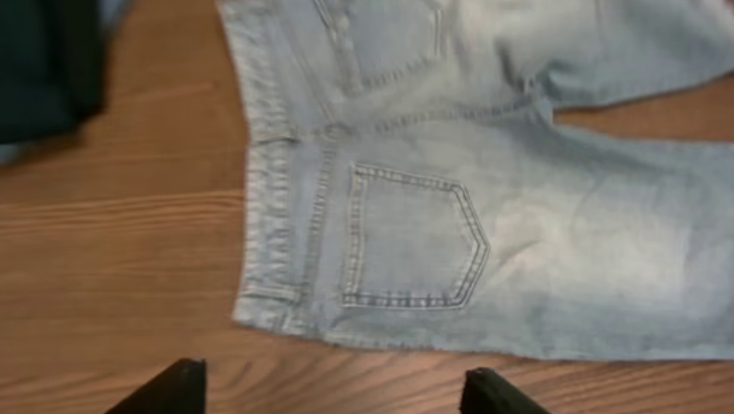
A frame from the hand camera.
### How far from the camera would you say the spot at (254, 289) is?
A) 159 in
B) 74 in
C) 35 in
D) 16 in
D

### What's the extra depth of the spot at (503, 24) beyond the spot at (97, 396)?
A) 2 in
B) 5 in
B

### What depth would a depth sensor at the camera report for the spot at (318, 234)?
A) 17 in
B) 31 in
A

